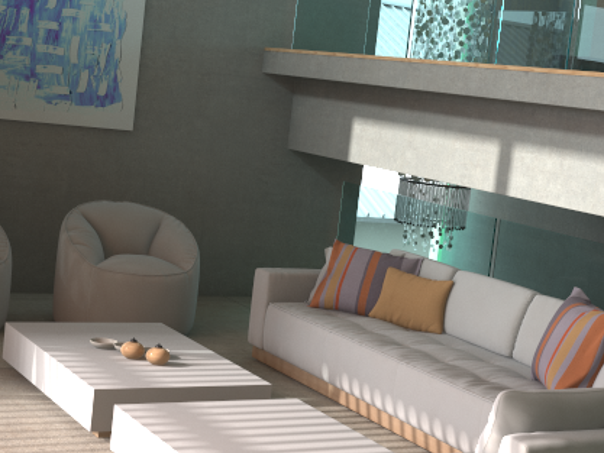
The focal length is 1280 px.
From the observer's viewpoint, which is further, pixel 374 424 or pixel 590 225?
pixel 590 225

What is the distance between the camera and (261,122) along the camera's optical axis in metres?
10.1

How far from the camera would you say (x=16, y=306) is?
8.90m

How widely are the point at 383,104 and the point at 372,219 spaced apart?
51.0 inches

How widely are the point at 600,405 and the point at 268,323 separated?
3.86 meters

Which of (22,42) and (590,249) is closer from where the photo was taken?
(590,249)

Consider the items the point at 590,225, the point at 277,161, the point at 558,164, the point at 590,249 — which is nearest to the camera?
the point at 558,164

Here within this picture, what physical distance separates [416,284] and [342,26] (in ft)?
8.67

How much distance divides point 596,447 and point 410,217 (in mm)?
5697

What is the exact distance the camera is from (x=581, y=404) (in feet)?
13.1

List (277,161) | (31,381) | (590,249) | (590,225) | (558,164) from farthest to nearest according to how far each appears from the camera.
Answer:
(277,161) > (590,225) > (590,249) > (558,164) > (31,381)

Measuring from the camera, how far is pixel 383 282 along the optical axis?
7602 mm

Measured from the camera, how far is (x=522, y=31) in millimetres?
7499

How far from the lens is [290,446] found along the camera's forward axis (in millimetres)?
5271

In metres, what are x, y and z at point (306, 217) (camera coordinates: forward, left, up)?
(10.39, -0.04, 0.07)

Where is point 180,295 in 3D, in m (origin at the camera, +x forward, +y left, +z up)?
(8.27, 0.77, -0.44)

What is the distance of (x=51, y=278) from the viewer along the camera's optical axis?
31.1 feet

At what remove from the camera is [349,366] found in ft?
22.5

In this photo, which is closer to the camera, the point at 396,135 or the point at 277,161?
the point at 396,135

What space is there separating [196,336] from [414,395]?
8.27ft

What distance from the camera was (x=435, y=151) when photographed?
8392 mm

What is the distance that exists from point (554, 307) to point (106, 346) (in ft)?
7.64

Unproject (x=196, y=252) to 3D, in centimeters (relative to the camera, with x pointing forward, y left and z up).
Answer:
(854, 69, -17)
